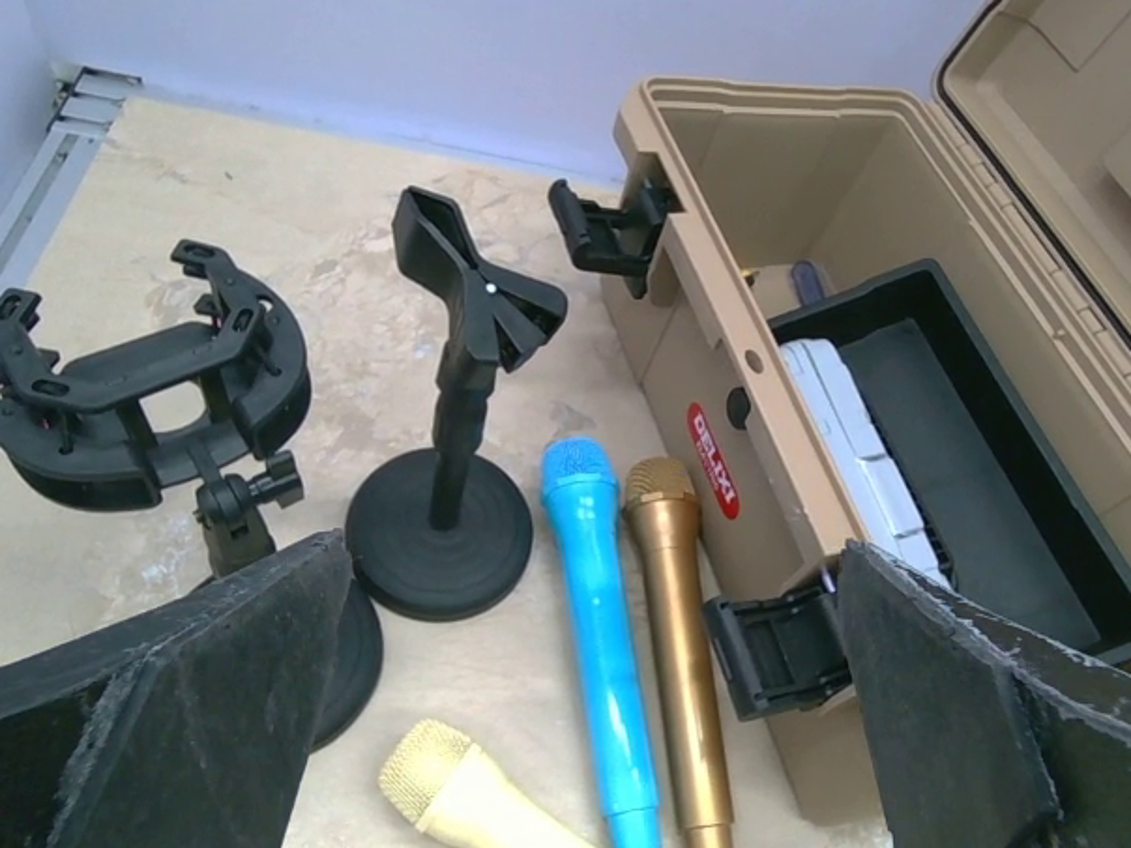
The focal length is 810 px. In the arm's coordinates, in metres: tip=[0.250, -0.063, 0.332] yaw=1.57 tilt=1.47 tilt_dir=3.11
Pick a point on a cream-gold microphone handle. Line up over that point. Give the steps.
Cream-gold microphone handle: at (484, 818)
Going straight down, the gripper lands at: (465, 823)
Error right in the image ≈ 0.008 m
Error up in the image ≈ 0.002 m
Image right, in the arm's axes = (cos(yaw), sin(yaw)) = (cos(1.57), sin(1.57)) = (0.001, 1.000)
Image up, in the arm's axes = (-sin(yaw), cos(yaw)) = (-1.000, 0.001)
Move = error right × image right + error up × image up = 0.008 × (0.001, 1.000) + 0.002 × (-1.000, 0.001) = (-0.002, 0.008) m
Target = tip + move = (0.250, -0.063) + (-0.002, 0.008) = (0.248, -0.055) m
Length of the move = √((-0.002)² + 0.008²) = 0.008 m
Lined up before the move (within 0.02 m)? 0.008 < 0.02, so yes
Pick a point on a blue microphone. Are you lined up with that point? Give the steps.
Blue microphone: at (577, 476)
Going straight down, the gripper lands at: (465, 823)
Error right in the image ≈ 0.043 m
Error up in the image ≈ 0.189 m
Image right, in the arm's axes = (cos(yaw), sin(yaw)) = (cos(1.57), sin(1.57)) = (0.001, 1.000)
Image up, in the arm's axes = (-sin(yaw), cos(yaw)) = (-1.000, 0.001)
Move = error right × image right + error up × image up = 0.043 × (0.001, 1.000) + 0.189 × (-1.000, 0.001) = (-0.189, 0.043) m
Target = tip + move = (0.250, -0.063) + (-0.189, 0.043) = (0.061, -0.020) m
Length of the move = √((-0.189)² + 0.043²) = 0.194 m
Lined up (within 0.02 m)? 0.194 ≥ 0.02, so no
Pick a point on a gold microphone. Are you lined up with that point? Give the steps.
Gold microphone: at (661, 500)
Going straight down, the gripper lands at: (465, 823)
Error right in the image ≈ 0.097 m
Error up in the image ≈ 0.183 m
Image right, in the arm's axes = (cos(yaw), sin(yaw)) = (cos(1.57), sin(1.57)) = (0.001, 1.000)
Image up, in the arm's axes = (-sin(yaw), cos(yaw)) = (-1.000, 0.001)
Move = error right × image right + error up × image up = 0.097 × (0.001, 1.000) + 0.183 × (-1.000, 0.001) = (-0.183, 0.097) m
Target = tip + move = (0.250, -0.063) + (-0.183, 0.097) = (0.067, 0.034) m
Length of the move = √((-0.183)² + 0.097²) = 0.207 m
Lined up (within 0.02 m)? 0.207 ≥ 0.02, so no
